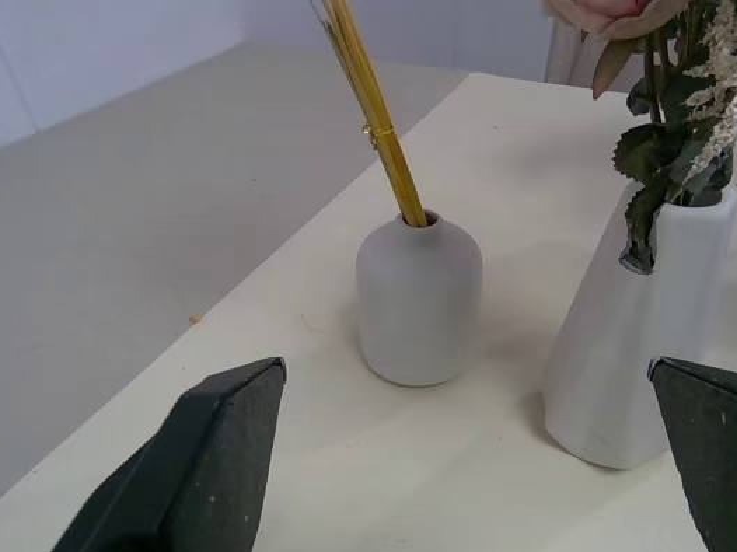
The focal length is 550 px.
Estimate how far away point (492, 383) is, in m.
0.303
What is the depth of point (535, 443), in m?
0.274
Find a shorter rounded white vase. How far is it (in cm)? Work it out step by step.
Location: (418, 272)
Endpoints: (357, 299), (479, 299)
Size in pixels = 479 - 357 = 122 px
Actual size ≈ 6.0 cm
Distance = focal length * actual size / size in pixels = 550 * 6.0 / 122 = 27.0 cm
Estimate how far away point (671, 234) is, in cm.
18.7
